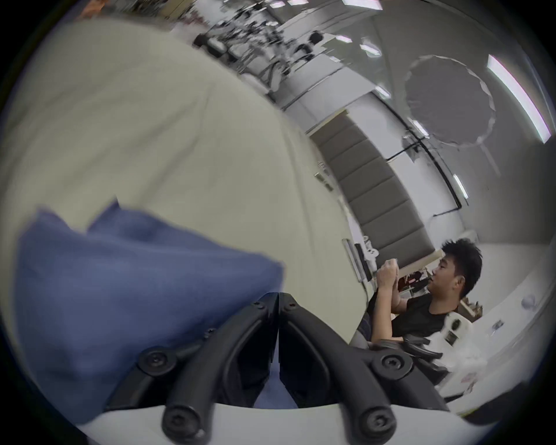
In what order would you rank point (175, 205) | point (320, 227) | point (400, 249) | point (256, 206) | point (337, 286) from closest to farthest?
point (175, 205)
point (256, 206)
point (337, 286)
point (320, 227)
point (400, 249)

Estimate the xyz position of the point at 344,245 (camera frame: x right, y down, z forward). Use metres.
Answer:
(0.233, 0.081, 0.552)

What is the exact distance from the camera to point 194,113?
257 millimetres

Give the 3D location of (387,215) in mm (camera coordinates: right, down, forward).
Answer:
(586, -37, 769)

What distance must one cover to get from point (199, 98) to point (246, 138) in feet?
0.538

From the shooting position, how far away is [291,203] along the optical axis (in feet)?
1.232

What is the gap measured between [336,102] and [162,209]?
118.60 inches

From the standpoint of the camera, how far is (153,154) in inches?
5.96

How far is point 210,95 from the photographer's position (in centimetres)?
36.1

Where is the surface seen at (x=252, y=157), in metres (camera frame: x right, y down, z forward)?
(-0.057, -0.143, 0.341)

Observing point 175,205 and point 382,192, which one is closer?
point 175,205

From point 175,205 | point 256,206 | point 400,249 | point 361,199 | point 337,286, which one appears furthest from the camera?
point 361,199

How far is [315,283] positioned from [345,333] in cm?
15.1

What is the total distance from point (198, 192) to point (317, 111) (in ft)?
9.719

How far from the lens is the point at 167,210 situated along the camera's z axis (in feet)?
0.474

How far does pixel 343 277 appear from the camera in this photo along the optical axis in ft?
1.380

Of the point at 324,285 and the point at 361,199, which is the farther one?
the point at 361,199

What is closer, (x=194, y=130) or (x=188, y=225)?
(x=188, y=225)

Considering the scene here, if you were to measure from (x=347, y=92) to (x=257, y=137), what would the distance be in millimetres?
2789

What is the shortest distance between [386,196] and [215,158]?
878 mm

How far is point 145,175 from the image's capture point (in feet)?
0.442

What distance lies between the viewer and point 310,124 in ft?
8.015

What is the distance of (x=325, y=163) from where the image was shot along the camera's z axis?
3.427 feet
